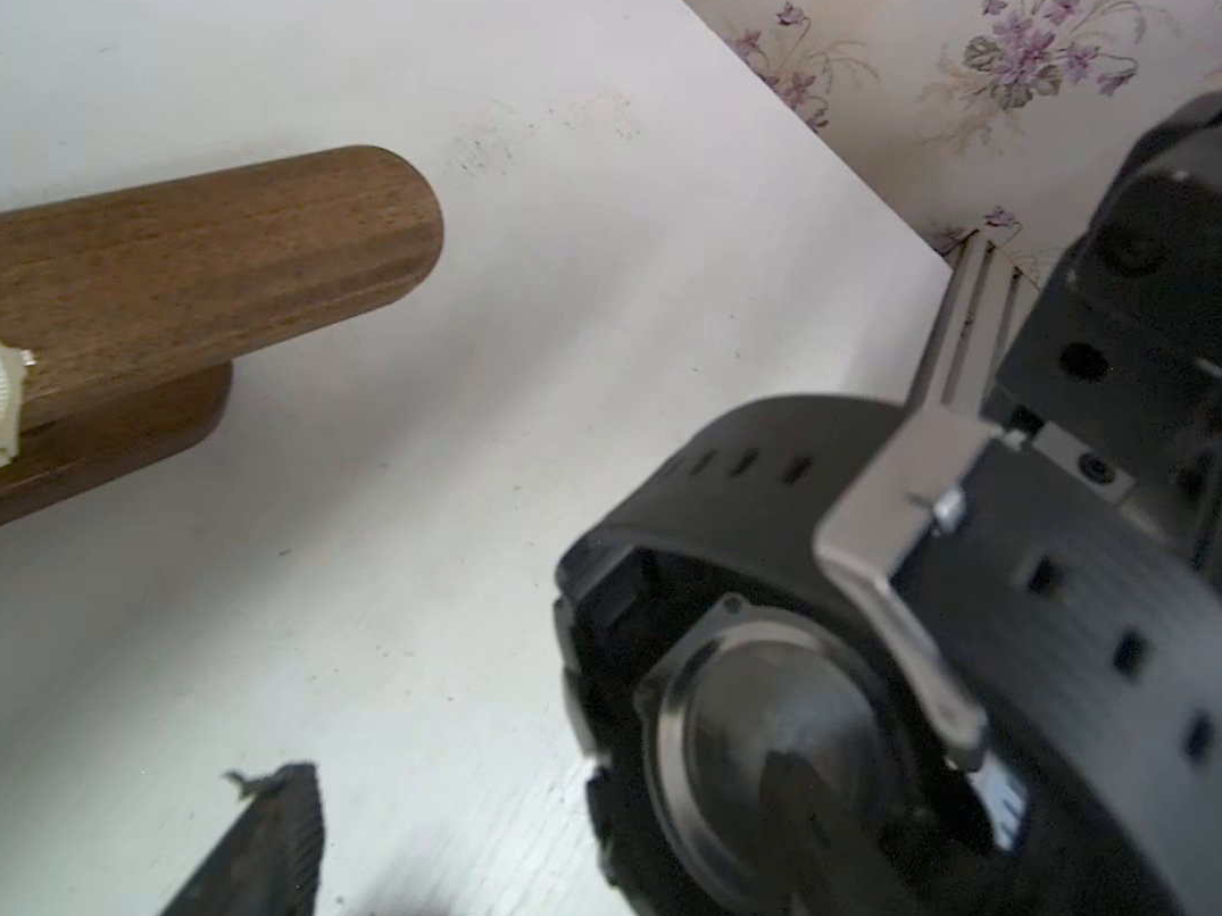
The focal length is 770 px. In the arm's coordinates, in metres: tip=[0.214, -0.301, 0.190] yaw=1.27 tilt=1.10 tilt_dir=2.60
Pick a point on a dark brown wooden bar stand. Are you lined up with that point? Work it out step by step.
Dark brown wooden bar stand: pixel (144, 282)
Where the gripper would land if it went straight down: (291, 859)
Offset right in the picture ≈ -0.074 m
Offset up in the picture ≈ 0.121 m
Picture right, in the arm's axes = (cos(yaw), sin(yaw)) = (cos(1.27), sin(1.27)) = (0.296, 0.955)
Picture up, in the arm's axes = (-sin(yaw), cos(yaw)) = (-0.955, 0.296)
Move = offset right · picture right + offset up · picture up = -0.074 · (0.296, 0.955) + 0.121 · (-0.955, 0.296) = (-0.137, -0.035) m
New position = tip + move = (0.214, -0.301) + (-0.137, -0.035) = (0.077, -0.336) m
Length of the move = √((-0.137)² + (-0.035)²) = 0.141 m
Lined up (within 0.02 m)? 0.141 ≥ 0.02, so no
